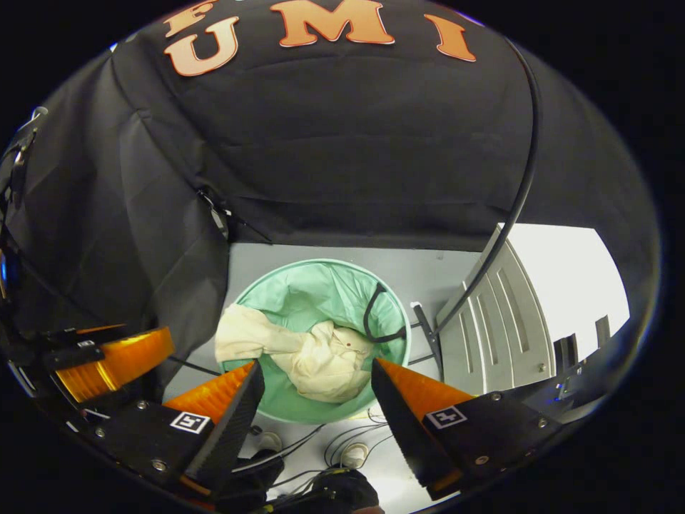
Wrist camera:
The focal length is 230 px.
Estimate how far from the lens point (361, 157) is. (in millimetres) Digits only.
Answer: 744
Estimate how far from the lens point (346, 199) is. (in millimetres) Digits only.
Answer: 904
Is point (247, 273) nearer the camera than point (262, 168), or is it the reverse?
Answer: point (262, 168)
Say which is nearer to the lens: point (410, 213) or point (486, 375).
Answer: point (486, 375)
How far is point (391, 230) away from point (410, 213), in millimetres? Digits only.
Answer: 140
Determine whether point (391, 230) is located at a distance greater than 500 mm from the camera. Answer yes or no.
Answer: yes
